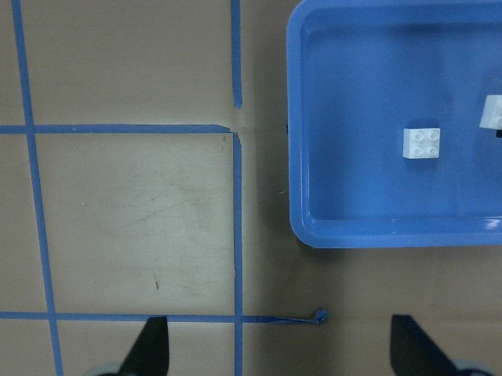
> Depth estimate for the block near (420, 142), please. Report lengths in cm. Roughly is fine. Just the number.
39
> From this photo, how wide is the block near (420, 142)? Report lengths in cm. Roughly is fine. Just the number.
4
